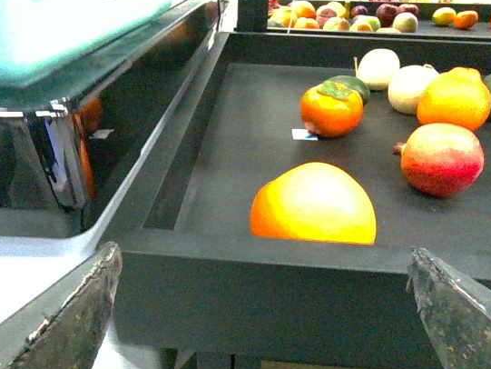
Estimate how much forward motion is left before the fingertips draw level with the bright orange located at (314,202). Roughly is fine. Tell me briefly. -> The bright orange located at (314,202): 12 cm.
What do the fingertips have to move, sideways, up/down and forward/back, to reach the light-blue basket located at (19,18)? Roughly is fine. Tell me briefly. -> 11 cm left, 5 cm up and 11 cm forward, gripper frame.
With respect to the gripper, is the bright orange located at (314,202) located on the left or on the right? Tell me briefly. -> Going by the photo, right.
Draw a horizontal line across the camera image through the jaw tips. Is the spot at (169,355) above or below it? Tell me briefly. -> The spot at (169,355) appears below the jaw tips in the camera image.
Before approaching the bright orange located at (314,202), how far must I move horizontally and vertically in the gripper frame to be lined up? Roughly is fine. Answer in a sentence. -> To line the gripper up with the bright orange located at (314,202) in its own frame, it should move 5 cm right and 6 cm down.
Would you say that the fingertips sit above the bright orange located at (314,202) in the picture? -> No.
